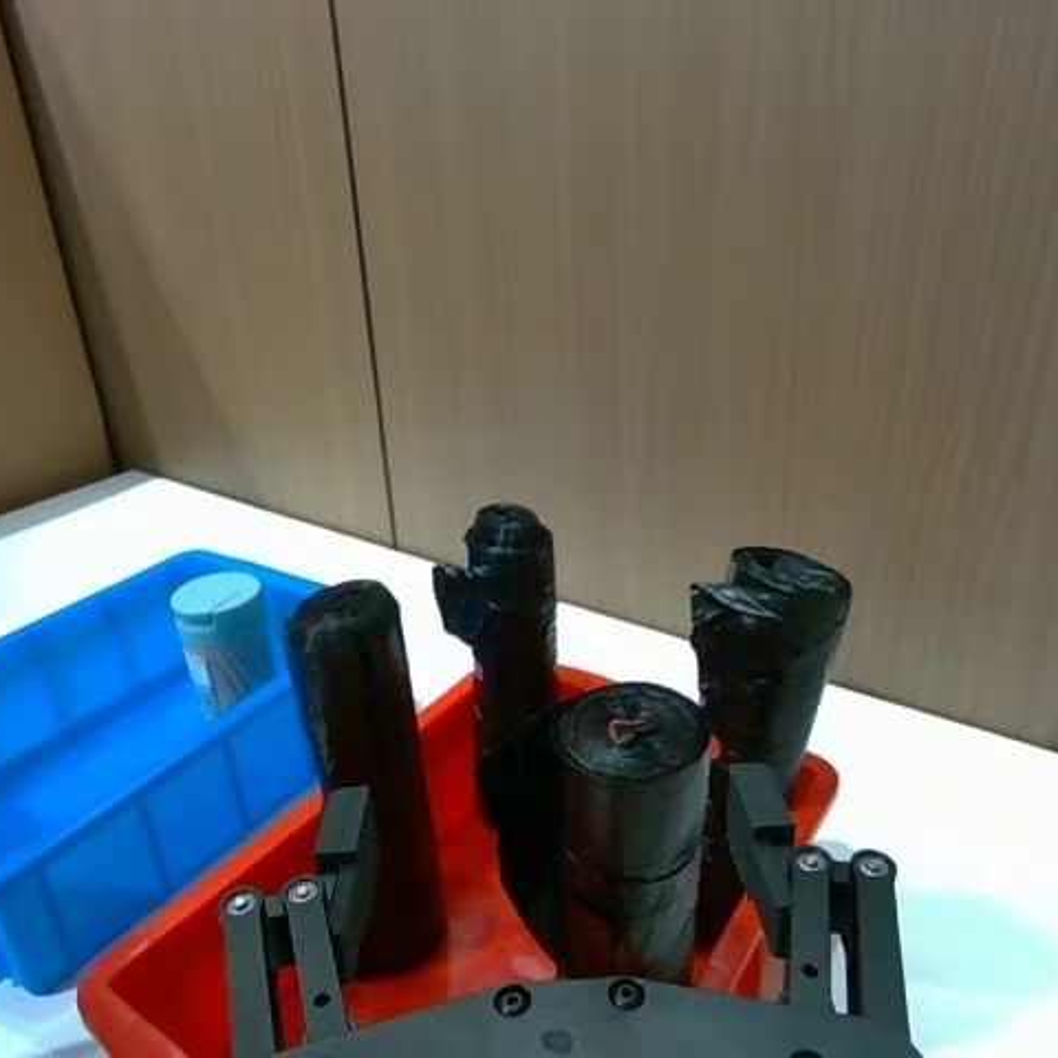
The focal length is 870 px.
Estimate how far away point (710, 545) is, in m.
0.56
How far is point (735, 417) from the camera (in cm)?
51.3
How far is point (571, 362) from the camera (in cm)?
56.6
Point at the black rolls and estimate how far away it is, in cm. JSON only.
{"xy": [627, 849], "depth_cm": 23.2}
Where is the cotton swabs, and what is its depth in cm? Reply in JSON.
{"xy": [221, 640], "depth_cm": 48.1}
